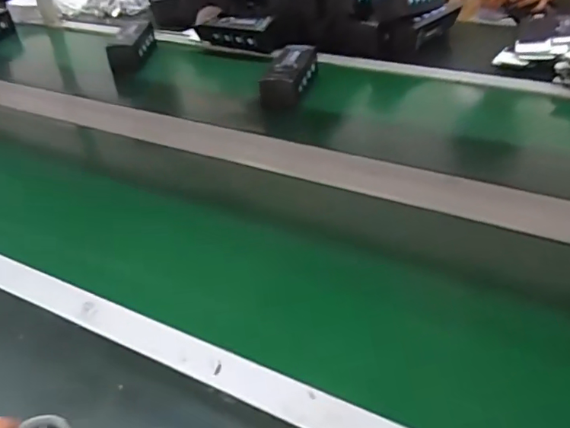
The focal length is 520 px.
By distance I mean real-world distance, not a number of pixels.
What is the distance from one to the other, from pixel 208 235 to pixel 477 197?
39.2cm

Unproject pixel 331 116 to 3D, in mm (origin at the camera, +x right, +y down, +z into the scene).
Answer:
(104, -219, 1174)

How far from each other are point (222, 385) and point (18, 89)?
0.936 meters

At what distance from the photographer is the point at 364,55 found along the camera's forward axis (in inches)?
42.65

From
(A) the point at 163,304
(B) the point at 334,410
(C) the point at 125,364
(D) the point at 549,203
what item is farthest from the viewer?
(A) the point at 163,304

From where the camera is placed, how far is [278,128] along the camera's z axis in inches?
36.68

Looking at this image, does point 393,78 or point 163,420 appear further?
point 393,78

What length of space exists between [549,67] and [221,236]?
0.654 metres

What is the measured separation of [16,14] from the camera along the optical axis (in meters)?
1.361

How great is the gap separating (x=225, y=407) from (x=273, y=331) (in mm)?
324

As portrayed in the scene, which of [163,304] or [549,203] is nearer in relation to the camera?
[549,203]

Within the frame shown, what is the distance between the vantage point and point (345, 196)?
2.485 ft

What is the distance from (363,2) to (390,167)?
45.2 centimetres

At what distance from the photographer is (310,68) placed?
959 millimetres

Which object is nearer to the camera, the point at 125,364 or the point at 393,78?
the point at 125,364

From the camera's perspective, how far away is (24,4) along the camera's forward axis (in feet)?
4.448

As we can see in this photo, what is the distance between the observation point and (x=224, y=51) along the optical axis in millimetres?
1165

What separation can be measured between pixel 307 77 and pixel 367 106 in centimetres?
26.4

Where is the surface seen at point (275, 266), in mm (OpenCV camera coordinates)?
(-14, 80, 795)

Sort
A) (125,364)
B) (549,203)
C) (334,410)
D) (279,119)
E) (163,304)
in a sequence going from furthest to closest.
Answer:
(279,119) → (163,304) → (549,203) → (125,364) → (334,410)

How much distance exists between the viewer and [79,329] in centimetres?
55.4

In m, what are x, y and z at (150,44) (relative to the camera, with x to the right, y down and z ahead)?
(-0.292, -0.366, 1.127)

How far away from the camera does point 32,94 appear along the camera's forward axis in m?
1.133
